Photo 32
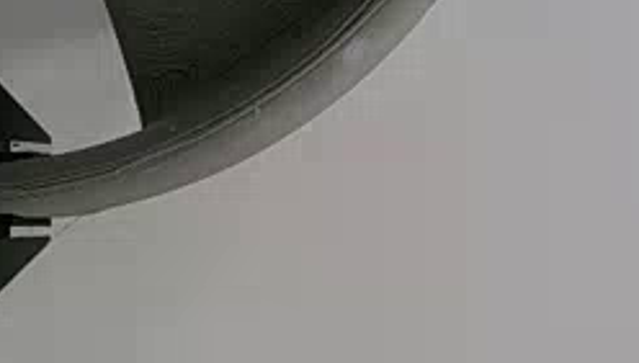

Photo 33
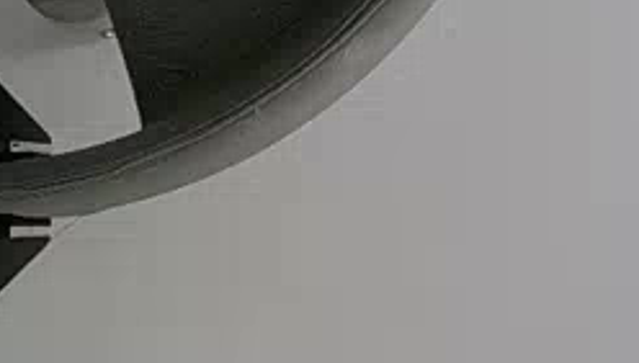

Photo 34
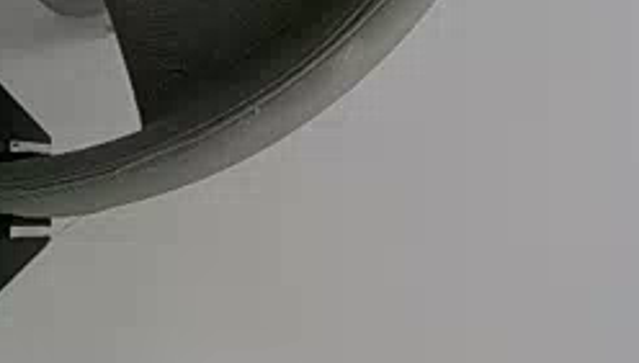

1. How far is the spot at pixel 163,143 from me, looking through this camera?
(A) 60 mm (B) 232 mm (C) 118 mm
C
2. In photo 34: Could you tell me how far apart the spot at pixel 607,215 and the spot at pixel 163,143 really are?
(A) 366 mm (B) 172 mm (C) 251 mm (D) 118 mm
A
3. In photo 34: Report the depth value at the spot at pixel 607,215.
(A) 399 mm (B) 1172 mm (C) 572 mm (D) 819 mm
A
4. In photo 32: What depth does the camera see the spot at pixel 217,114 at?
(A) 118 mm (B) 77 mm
A
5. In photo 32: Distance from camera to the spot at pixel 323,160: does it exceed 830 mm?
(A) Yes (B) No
B
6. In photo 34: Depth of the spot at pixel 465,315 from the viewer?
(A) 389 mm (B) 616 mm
A
